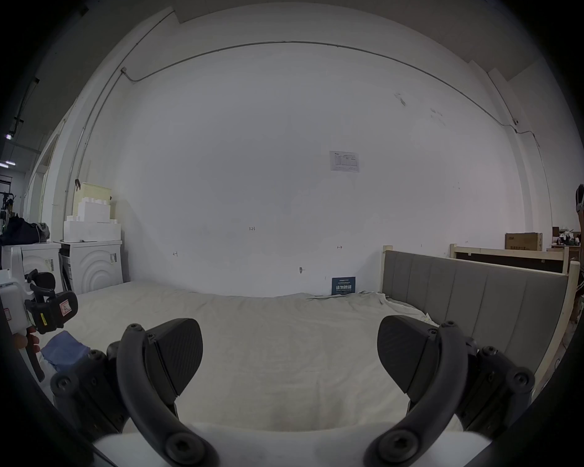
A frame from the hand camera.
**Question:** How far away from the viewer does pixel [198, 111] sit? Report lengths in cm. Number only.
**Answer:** 122.0

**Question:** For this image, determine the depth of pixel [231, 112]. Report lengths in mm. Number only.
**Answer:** 1222

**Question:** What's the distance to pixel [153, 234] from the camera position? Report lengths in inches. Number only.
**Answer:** 47.3

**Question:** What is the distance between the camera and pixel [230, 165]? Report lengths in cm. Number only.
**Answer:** 121.6

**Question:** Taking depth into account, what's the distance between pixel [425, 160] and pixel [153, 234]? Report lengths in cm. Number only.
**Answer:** 250.0

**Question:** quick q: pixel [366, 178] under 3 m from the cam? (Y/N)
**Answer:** Y

